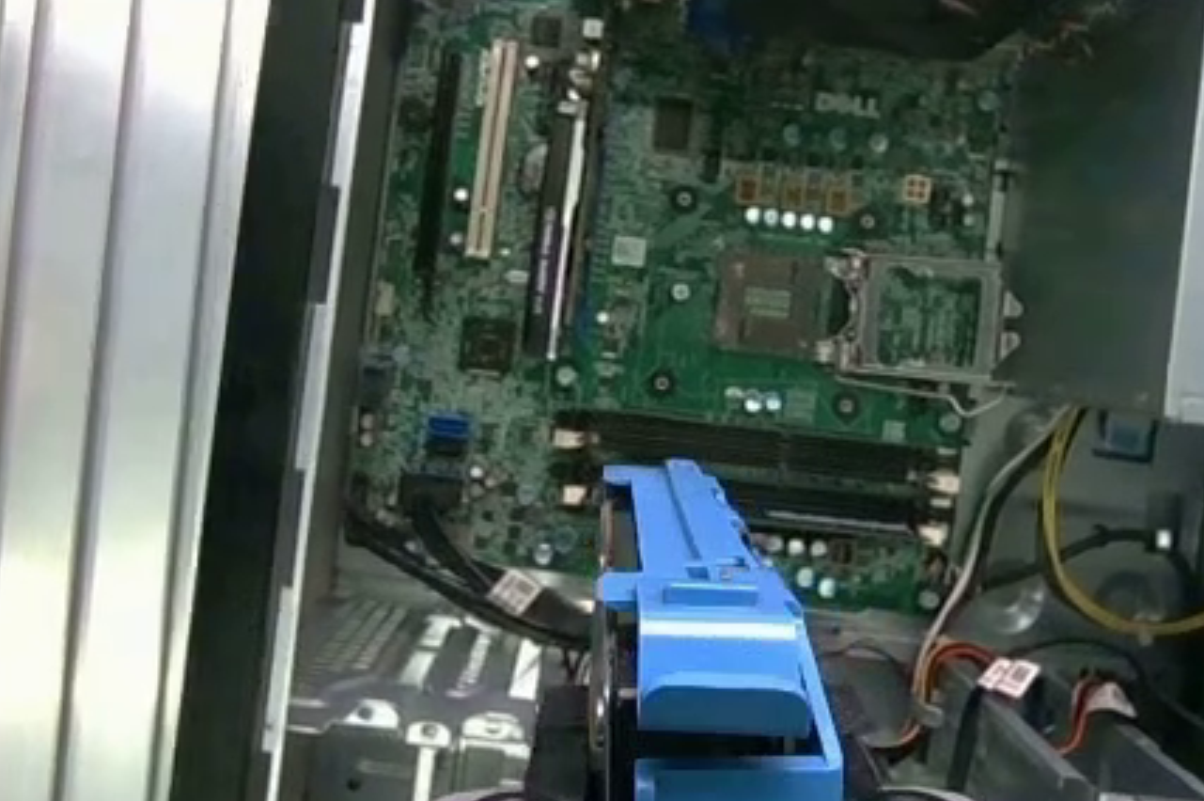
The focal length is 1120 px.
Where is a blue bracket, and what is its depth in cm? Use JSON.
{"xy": [742, 788], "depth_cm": 11.6}
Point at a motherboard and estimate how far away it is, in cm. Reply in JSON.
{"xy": [678, 238], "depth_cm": 45.2}
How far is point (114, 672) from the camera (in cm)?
46.3
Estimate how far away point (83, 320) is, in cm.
46.6
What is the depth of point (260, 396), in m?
0.292
